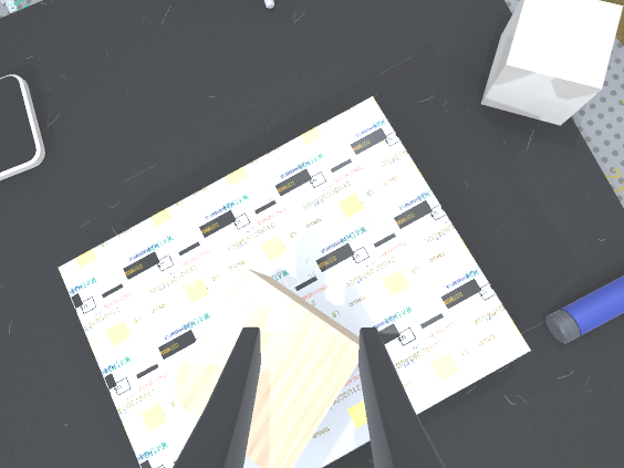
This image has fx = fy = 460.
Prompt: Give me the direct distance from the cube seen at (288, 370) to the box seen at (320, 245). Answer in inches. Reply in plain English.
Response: The Euclidean distance from the cube seen at (288, 370) to the box seen at (320, 245) measures 3.5 inches.

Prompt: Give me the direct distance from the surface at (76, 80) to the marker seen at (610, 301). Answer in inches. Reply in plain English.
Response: The Euclidean distance from the surface at (76, 80) to the marker seen at (610, 301) measures 15.1 inches.

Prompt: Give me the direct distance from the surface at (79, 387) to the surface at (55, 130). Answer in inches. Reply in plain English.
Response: The Euclidean distance from the surface at (79, 387) to the surface at (55, 130) measures 7.1 inches.

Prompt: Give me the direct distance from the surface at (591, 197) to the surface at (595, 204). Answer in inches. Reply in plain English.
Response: The Euclidean distance from the surface at (591, 197) to the surface at (595, 204) measures 0.2 inches.

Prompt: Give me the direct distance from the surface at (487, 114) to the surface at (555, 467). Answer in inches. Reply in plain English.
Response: The Euclidean distance from the surface at (487, 114) to the surface at (555, 467) measures 8.6 inches.

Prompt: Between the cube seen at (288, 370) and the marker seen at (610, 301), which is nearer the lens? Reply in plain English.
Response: Of the two, the marker seen at (610, 301) and the cube seen at (288, 370), the one nearest the camera is the cube.

